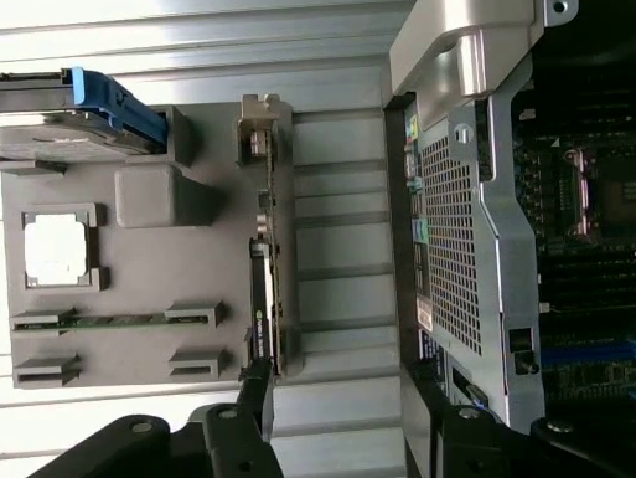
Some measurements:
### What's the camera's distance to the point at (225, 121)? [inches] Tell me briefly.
14 in or so.

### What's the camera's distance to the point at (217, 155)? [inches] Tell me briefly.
14 in or so.

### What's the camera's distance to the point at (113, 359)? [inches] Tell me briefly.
14 in or so.

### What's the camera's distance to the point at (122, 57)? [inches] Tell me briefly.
14 in or so.

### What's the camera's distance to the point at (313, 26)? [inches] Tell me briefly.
14 in or so.

